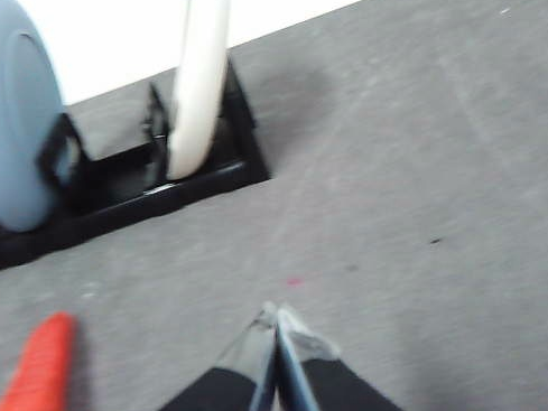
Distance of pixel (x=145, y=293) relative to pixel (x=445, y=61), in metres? 0.362 meters
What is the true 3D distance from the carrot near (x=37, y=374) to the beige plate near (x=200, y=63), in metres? 0.219 meters
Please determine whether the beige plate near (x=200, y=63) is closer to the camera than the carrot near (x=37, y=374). no
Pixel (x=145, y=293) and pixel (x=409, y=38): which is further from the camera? pixel (x=409, y=38)
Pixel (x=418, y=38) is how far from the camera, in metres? 0.562 meters
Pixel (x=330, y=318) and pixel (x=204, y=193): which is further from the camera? pixel (x=204, y=193)
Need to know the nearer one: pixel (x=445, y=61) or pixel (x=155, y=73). pixel (x=445, y=61)
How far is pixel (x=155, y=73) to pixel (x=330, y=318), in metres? 0.563 meters
